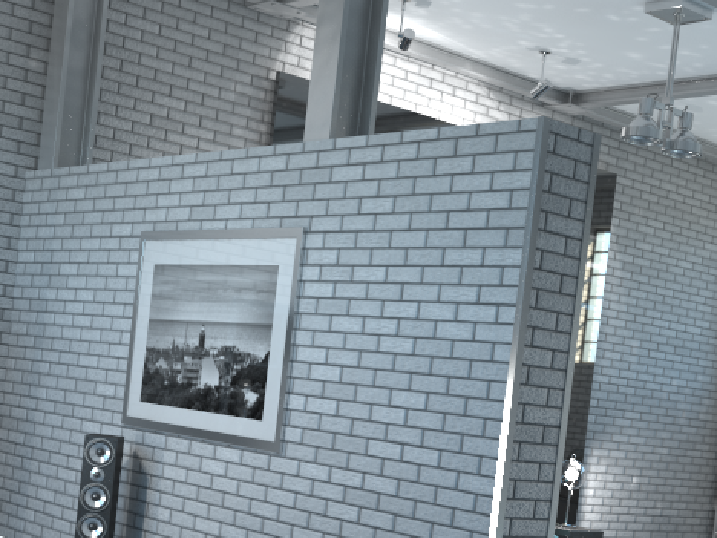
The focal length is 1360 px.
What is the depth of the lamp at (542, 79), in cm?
984.5
